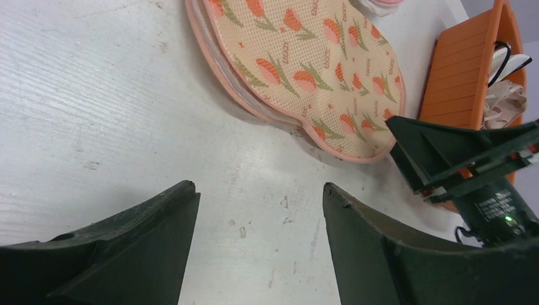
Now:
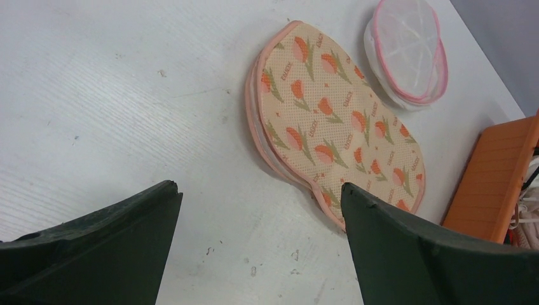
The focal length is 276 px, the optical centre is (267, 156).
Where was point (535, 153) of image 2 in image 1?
[496, 47]
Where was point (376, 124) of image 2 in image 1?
[349, 30]
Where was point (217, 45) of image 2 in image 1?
out of view
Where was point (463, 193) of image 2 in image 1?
[431, 102]
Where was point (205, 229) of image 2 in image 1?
hidden
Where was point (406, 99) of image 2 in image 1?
[374, 0]
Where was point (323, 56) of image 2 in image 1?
out of view
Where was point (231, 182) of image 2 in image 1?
[191, 131]
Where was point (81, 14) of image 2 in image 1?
out of view
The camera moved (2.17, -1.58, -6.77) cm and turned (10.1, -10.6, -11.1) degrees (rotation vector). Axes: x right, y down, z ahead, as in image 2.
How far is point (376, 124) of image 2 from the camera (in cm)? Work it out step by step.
Same point in image 1: (349, 30)
Lens distortion: small
Corrected for the turn = (349, 30) rotated by (-10.1, 10.6, 11.1) degrees = (421, 100)
Parallax in x = 421 - 376 = 45 px
Pixels from centre = 421 - 267 = 154 px
Depth = (focal length * move right - pixels from centre * move ahead) / parallax = (276 * 2.17 - 154 * (-6.77)) / 45 = (598.92 - (-1042.58)) / 45 = 1641.5 / 45 = 36.5 cm
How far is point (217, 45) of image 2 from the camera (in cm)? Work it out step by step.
Same point in image 1: out of view, so can't triangulate
Estimated depth: about 30.3 cm
